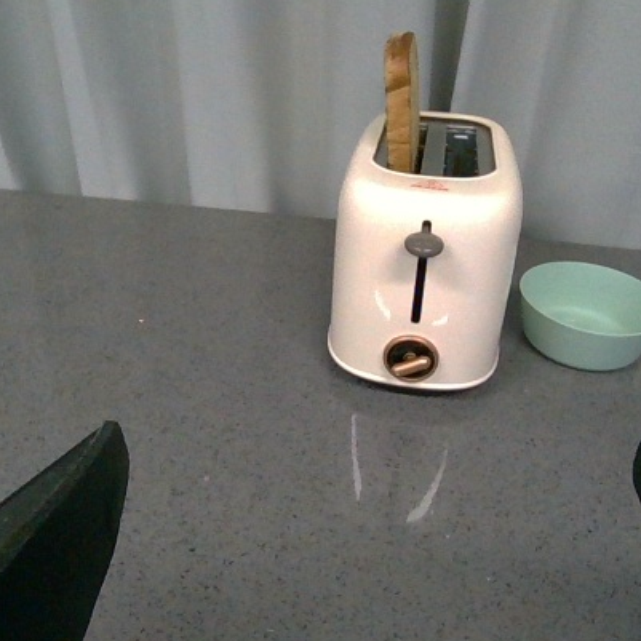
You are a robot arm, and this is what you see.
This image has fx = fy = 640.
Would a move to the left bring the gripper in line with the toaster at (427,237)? no
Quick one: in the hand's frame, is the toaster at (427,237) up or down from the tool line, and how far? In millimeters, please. It's 85 mm down in the gripper's frame.
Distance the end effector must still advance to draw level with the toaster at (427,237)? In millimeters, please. 285 mm ahead.
